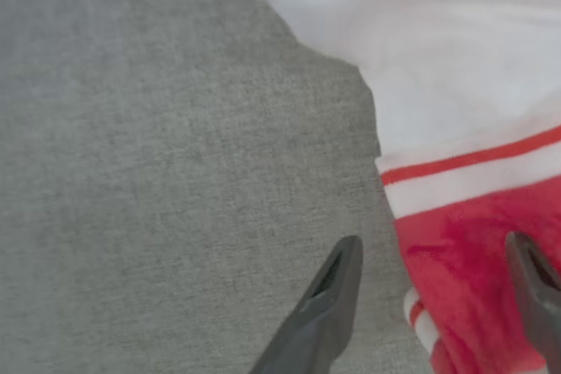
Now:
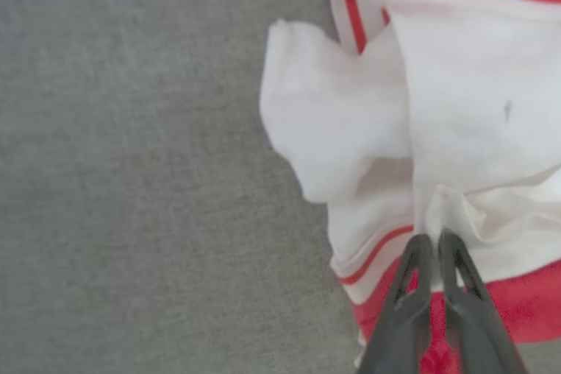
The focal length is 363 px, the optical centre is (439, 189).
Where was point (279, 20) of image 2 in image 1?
moved
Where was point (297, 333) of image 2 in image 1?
out of view
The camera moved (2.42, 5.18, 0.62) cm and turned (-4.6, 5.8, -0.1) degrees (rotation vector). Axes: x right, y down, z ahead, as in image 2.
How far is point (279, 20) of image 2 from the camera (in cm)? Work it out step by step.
In image 1: it moved, so can't triangulate
Depth: about 10.9 cm
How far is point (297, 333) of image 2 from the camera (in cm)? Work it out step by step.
In image 1: out of view, so can't triangulate
Depth: about 14.0 cm
